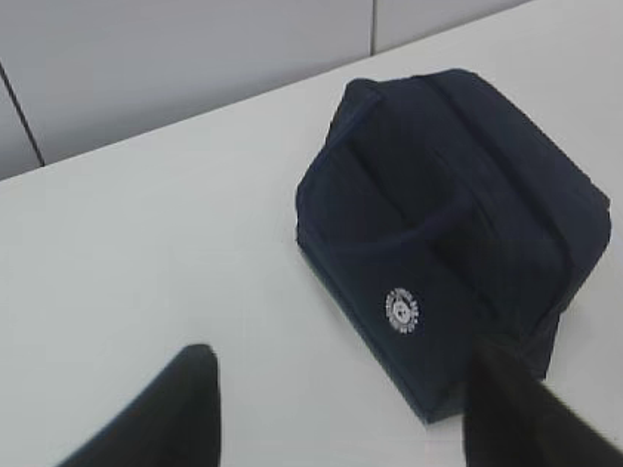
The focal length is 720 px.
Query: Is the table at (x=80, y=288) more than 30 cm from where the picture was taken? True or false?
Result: True.
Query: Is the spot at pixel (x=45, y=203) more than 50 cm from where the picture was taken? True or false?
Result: True.
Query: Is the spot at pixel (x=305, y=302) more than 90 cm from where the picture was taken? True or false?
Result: False.
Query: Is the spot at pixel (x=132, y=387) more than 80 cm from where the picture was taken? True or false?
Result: False.
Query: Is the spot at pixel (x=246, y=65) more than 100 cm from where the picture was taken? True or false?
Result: False.
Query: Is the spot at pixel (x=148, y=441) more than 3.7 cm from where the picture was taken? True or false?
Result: True.
